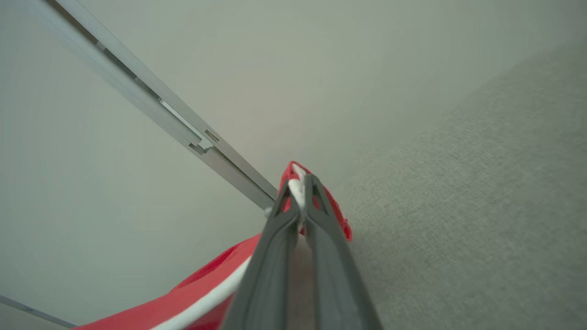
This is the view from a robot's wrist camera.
How far from the camera would you say point column 523, row 116 is? Answer in a sentence.

The estimated depth of point column 523, row 116 from the camera is 8.4 in.

How far does point column 495, row 277 sit from point column 55, row 276? Answer in a sentence.

Taking depth into account, point column 55, row 276 and point column 495, row 277 are 46.3 in apart.

Depth estimate for point column 467, row 73, please. Answer in a sentence.

Along the camera's viewing axis, point column 467, row 73 is 20.4 in out.

the depth at point column 145, row 91? Answer in a sentence.

Seen from the camera, point column 145, row 91 lies at a depth of 19.1 in.

Where along the depth axis is point column 495, row 277, counting from the camera? Answer in a sentence.

The scene depth at point column 495, row 277 is 5.5 in.

Estimate depth: point column 488, row 236. Answer in a sentence.

The camera is separated from point column 488, row 236 by 6.3 in.

Along the viewing direction, how far away is point column 55, row 276? Answer in a sentence.

Point column 55, row 276 appears at a camera distance of 29.2 in.

What's the depth of point column 412, row 237 in this frame? Answer in a sentence.

The distance from the camera to point column 412, row 237 is 7.6 in.

